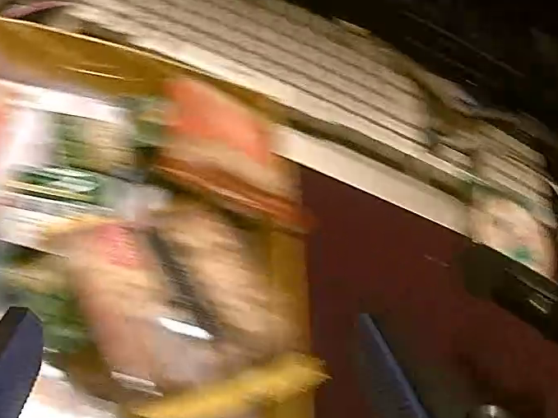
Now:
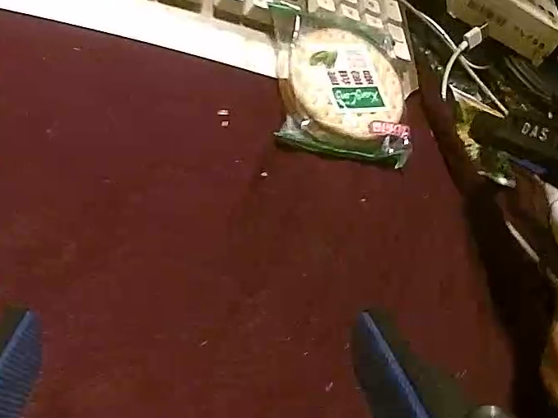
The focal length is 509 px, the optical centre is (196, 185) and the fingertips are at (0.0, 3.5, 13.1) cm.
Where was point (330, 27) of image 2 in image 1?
[506, 198]
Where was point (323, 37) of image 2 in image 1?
[500, 205]
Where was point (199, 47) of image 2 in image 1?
[417, 206]
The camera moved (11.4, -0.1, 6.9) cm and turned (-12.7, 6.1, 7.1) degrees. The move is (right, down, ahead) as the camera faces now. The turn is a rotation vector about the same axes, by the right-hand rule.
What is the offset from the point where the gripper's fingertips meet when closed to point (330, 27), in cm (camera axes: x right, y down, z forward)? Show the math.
Match in image 1: (506, 198)
Lens distortion: too large to triangulate
Depth by eye ≈ 27.6 cm
Right of the camera ≈ 7.7 cm
Down from the camera ≈ -9.1 cm
From the fingertips = (right, down, depth) − fingertips = (7.7, -9.1, 27.6) − (0.0, 3.5, 13.1) = (7.7, -12.6, 14.5) cm
Between the fingers? no
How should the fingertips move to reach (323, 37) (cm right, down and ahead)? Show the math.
Match in image 1: (500, 205)
Lens distortion: too large to triangulate
Depth by eye ≈ 27.0 cm
Right of the camera ≈ 7.1 cm
Down from the camera ≈ -8.3 cm
From the fingertips = (right, down, depth) − fingertips = (7.1, -8.3, 27.0) − (0.0, 3.5, 13.1) = (7.1, -11.8, 13.9) cm
Between the fingers? no
